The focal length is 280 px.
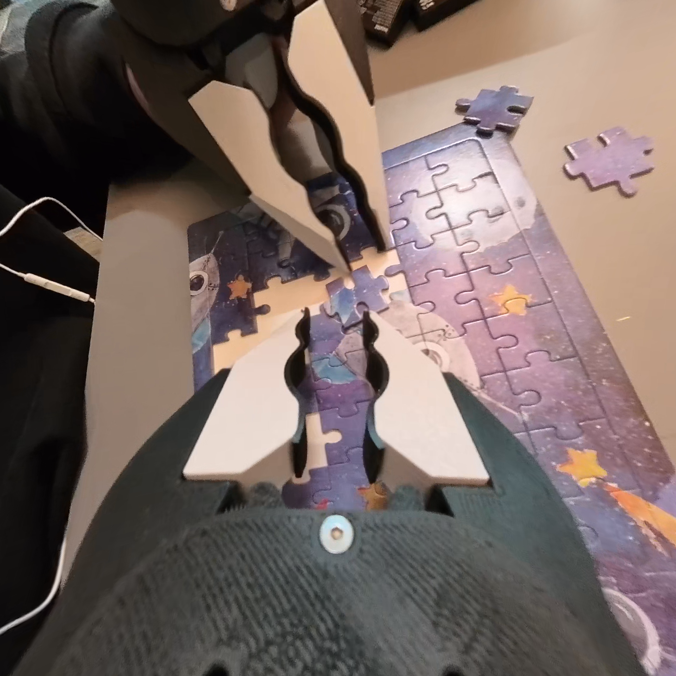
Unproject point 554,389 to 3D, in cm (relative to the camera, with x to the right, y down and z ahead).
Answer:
(9.6, 2.3, 12.7)

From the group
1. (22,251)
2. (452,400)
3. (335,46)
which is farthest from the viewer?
(22,251)

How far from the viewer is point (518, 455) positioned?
0.068 m

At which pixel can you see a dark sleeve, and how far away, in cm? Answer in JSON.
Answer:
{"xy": [55, 110], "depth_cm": 20.5}

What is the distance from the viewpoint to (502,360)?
0.443 feet

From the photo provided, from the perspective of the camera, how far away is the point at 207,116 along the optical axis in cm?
12.0

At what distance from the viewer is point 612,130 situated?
0.149 metres

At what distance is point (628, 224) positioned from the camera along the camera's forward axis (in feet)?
0.448

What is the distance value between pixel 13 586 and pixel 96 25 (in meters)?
0.333

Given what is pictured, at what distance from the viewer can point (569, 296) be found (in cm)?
13.5

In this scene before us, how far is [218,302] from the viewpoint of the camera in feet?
0.609

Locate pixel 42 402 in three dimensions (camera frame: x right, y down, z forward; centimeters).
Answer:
(-18.8, 4.1, 18.1)

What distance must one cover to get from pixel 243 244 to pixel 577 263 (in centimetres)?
19.0

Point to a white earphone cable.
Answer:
(44,285)

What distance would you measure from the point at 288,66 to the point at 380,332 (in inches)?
4.58

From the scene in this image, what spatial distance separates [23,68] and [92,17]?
0.246 ft

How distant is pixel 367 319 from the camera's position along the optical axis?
0.125 m

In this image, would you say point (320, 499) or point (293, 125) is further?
point (293, 125)

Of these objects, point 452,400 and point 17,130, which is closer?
point 452,400
